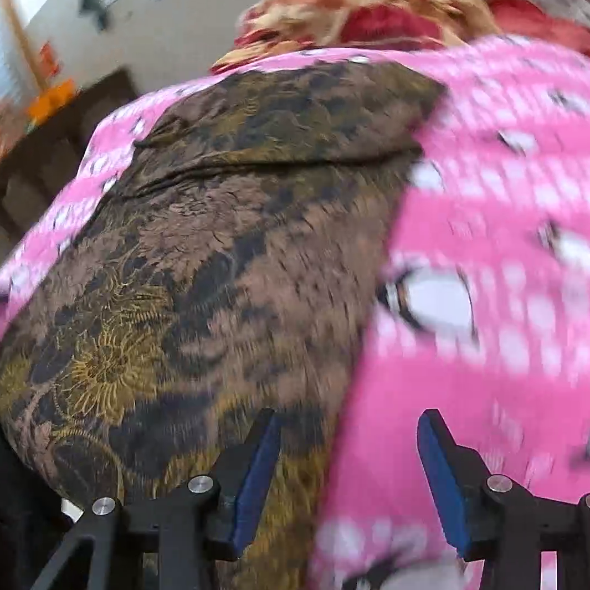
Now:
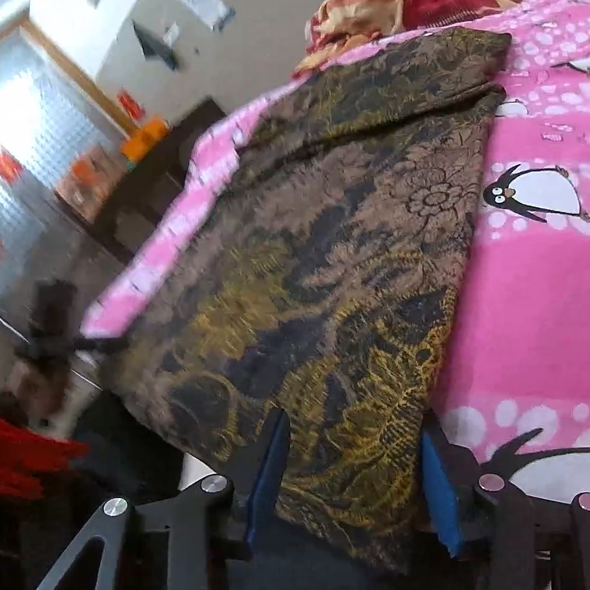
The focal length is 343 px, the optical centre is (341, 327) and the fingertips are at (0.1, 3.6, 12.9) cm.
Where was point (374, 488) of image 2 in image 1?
[265, 582]
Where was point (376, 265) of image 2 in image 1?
[258, 353]
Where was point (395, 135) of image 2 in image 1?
[298, 179]
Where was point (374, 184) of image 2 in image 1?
[265, 242]
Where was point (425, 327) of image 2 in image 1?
[306, 444]
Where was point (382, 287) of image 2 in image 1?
[264, 383]
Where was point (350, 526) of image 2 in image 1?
out of view
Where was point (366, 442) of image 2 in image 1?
[254, 544]
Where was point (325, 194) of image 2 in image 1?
[213, 235]
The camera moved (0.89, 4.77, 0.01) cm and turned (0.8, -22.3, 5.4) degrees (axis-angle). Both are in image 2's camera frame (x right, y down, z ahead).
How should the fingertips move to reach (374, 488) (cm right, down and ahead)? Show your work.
In image 1: (265, 582)
Lens distortion: too large to triangulate
Depth ≈ 11.1 cm
Right of the camera ≈ 1.1 cm
Down from the camera ≈ 5.7 cm
From the fingertips = (right, down, depth) - fingertips = (1.1, 5.7, 11.1) - (0.1, 3.6, 12.9) = (1.0, 2.1, -1.8) cm
Between the fingers? maybe
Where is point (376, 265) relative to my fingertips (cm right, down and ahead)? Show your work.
In image 1: (258, 353)
Lens distortion: small
Without the rotation = (258, 353) rotated by (-0.8, 22.3, -5.4) degrees = (396, 359)
Shift in y = 359 - 265 = 94 px
Pixels from centre = 359 - 327 = 32 px
Depth = (focal length · move down - pixels from centre · move ahead) / shift = (343 · 4.77 - 32 · 0.01) / 94 = (1636.11 - 0.32) / 94 = 1635.79 / 94 = 17.4 cm
Right of the camera = (x - centre x) · depth / focal length = (376 - 341) · 17.4 / 343 = 1.8 cm
Down from the camera = (y - centre y) · depth / focal length = (265 - 327) · 17.4 / 343 = -3.1 cm
From the fingertips = (right, down, depth) - fingertips = (1.8, -3.1, 17.4) - (0.1, 3.6, 12.9) = (1.7, -6.7, 4.5) cm
Between the fingers? no
